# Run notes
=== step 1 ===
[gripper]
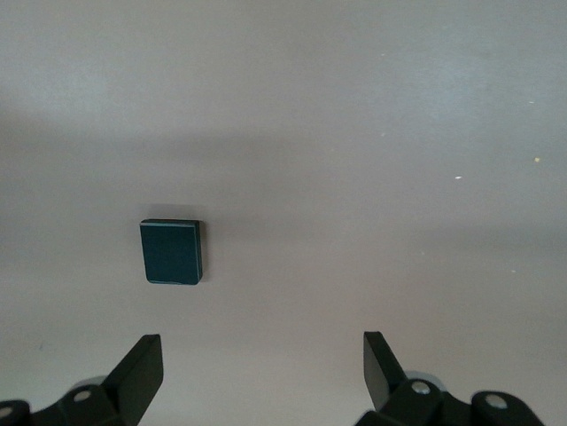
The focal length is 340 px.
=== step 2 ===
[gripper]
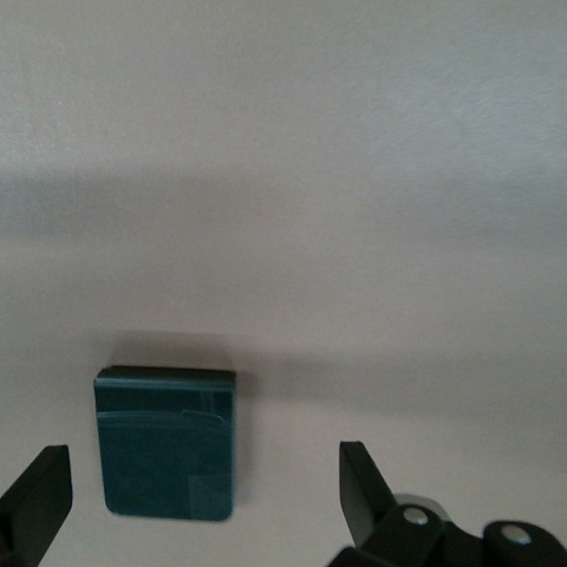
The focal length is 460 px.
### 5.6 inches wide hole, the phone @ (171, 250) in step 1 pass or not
yes

